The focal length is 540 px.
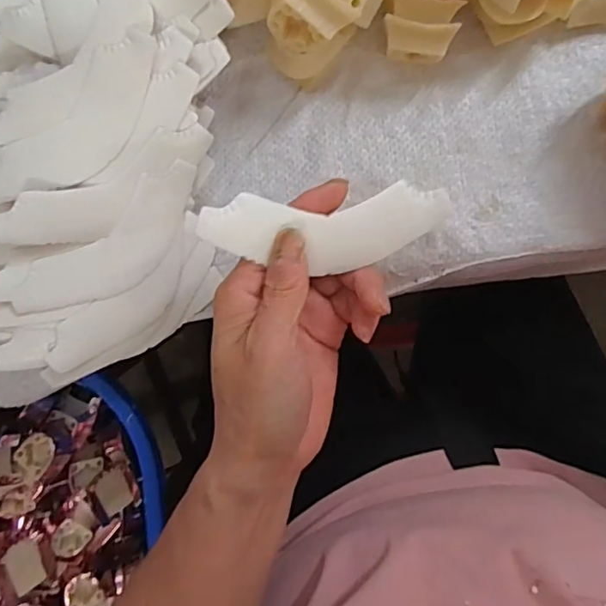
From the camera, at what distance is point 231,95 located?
309 mm

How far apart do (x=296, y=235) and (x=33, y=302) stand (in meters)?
0.152

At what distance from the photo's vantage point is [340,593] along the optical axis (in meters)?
0.300

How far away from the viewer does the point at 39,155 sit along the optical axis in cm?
26.4

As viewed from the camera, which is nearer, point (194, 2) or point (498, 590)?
point (194, 2)

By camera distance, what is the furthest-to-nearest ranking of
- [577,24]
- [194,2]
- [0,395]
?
[0,395]
[577,24]
[194,2]

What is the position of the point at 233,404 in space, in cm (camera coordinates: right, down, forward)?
(-3.1, 4.0, 24.1)

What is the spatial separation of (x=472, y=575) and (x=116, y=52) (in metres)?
0.308

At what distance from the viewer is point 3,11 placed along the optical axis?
259 mm

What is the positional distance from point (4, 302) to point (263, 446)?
0.159 m

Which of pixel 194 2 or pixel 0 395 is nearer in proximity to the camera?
pixel 194 2

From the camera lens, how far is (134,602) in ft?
0.933

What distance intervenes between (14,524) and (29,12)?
1.367 feet

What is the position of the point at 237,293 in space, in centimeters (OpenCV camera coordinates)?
(-3.1, -0.8, 24.7)

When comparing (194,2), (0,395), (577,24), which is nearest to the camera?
(194,2)

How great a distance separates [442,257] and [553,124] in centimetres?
9.8

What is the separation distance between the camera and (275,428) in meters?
0.236

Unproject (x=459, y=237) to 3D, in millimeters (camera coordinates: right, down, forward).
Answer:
(87, -42, 303)

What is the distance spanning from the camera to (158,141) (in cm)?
26.9

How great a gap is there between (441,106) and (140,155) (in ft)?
0.568

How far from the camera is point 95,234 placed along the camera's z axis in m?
0.281

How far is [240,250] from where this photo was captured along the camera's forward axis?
0.244 metres
